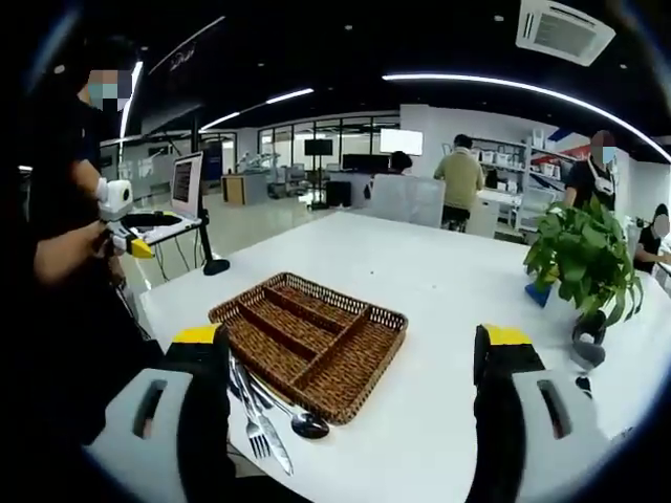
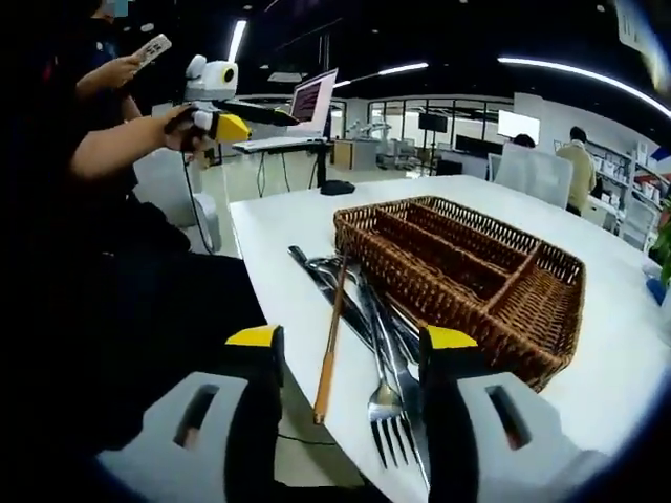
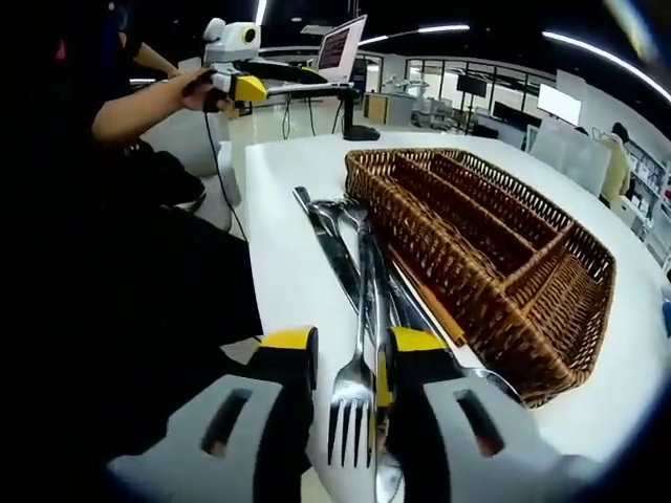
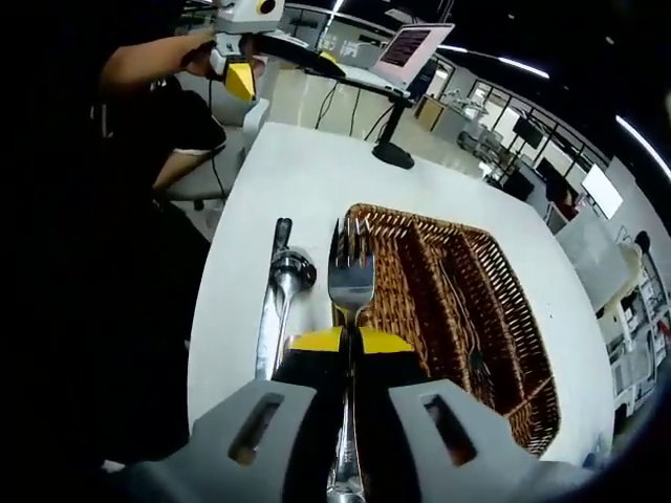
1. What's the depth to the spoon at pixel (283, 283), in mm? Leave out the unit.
201
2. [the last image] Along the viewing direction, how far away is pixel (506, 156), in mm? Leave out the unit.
3851
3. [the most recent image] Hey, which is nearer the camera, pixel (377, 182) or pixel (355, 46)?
pixel (377, 182)
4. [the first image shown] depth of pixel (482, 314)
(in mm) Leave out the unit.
467
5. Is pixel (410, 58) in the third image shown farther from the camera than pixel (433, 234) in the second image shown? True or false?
true
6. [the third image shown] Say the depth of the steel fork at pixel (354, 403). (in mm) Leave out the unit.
101
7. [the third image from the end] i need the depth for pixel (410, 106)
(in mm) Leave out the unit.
5184
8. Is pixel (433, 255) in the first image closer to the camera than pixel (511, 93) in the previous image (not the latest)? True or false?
true
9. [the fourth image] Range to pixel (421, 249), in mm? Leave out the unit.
235
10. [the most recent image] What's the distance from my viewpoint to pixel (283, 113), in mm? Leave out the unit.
2613
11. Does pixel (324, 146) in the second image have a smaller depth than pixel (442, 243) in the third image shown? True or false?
false
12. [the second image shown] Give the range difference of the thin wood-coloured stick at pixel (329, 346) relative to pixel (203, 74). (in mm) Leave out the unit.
-30
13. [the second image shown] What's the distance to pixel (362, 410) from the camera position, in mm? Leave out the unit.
121
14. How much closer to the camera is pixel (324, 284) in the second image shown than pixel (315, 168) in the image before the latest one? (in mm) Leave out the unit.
122
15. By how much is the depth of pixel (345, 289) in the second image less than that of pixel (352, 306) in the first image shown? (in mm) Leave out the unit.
231
